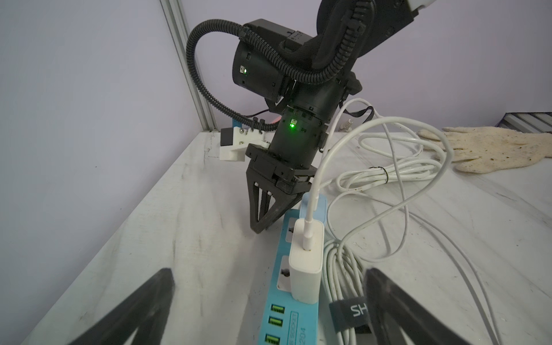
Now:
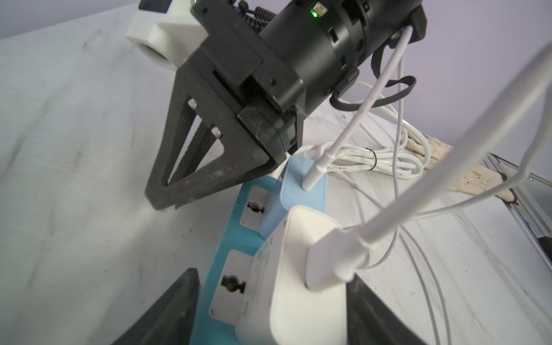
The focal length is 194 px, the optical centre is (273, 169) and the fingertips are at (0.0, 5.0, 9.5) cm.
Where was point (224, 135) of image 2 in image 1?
[273, 193]
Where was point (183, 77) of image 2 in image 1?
[249, 175]
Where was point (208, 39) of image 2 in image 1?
[253, 163]
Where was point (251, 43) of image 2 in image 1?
[270, 160]
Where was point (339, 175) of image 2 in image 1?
[357, 194]
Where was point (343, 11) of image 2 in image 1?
[303, 118]
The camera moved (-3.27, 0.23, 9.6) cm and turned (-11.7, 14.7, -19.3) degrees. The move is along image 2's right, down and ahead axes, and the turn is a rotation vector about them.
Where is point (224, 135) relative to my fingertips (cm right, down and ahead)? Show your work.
Match in image 1: (273, 193)
Lens distortion: small, but non-square pixels can throw off triangulation
Estimated depth ≈ 10.8 cm
Right of the camera = (x − centre x) × depth ÷ focal length = (224 − 273) × 10.8 ÷ 194 = -2.7 cm
Down from the camera = (y − centre y) × depth ÷ focal length = (135 − 169) × 10.8 ÷ 194 = -1.9 cm
From the fingertips = (right, down, depth) − fingertips = (-2.7, -1.9, 10.8) − (0.0, 5.0, 9.5) = (-2.7, -6.9, 1.3) cm
Is that point where the fingertips would close? no
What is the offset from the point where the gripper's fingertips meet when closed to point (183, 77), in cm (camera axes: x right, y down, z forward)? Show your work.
Match in image 1: (249, 175)
Lens distortion: small, but non-square pixels can throw off triangulation
Estimated depth ≈ 11.0 cm
Right of the camera ≈ -5.1 cm
Down from the camera ≈ -4.9 cm
From the fingertips = (right, down, depth) − fingertips = (-5.1, -4.9, 11.0) − (0.0, 5.0, 9.5) = (-5.1, -9.9, 1.5) cm
Is that point where the fingertips would close? no
